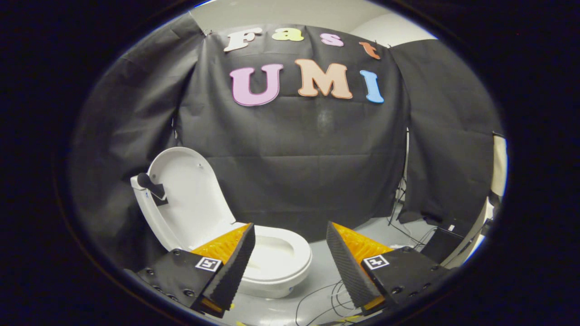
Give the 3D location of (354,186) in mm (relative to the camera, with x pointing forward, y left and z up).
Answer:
(874, -379, -126)

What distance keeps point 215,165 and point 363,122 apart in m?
0.922

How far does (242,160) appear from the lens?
30.47 inches

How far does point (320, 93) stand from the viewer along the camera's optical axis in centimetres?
72.6

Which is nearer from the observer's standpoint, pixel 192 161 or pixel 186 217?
pixel 186 217

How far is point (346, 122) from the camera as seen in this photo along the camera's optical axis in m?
0.786

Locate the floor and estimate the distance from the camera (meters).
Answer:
(326, 276), 0.577 meters

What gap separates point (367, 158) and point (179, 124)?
1183 millimetres

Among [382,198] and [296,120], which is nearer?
[296,120]

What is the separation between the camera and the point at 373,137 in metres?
0.822

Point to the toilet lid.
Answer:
(192, 199)

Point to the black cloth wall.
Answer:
(294,172)

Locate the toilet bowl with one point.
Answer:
(283, 262)

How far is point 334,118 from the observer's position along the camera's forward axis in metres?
0.775

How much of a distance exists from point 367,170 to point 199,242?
0.990m

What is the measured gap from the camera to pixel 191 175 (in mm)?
496

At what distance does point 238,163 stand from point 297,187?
365 millimetres

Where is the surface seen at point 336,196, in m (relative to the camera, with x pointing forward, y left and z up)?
(0.873, -0.262, -0.196)

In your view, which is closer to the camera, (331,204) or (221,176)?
(221,176)

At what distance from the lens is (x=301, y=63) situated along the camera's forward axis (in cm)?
65.4

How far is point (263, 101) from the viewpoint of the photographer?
71.5 cm
